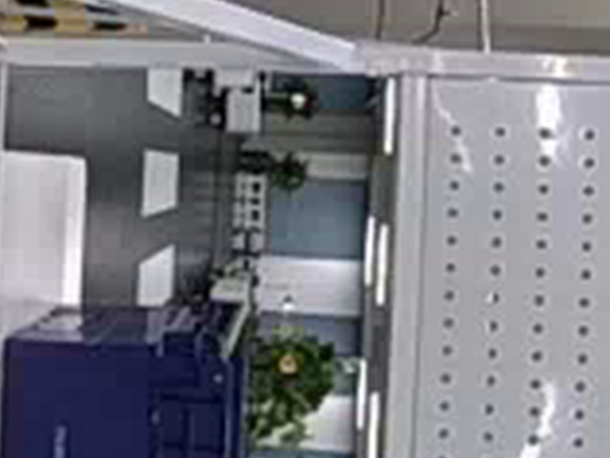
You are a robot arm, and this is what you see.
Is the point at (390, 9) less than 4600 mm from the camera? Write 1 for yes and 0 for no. 1
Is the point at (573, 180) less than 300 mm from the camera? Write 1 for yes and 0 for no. 0
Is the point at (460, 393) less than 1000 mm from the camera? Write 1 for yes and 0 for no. 1
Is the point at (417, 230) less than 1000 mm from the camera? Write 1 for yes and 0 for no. 1
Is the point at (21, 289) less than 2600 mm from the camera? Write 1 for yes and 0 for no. 1
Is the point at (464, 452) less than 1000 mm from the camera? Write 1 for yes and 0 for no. 1
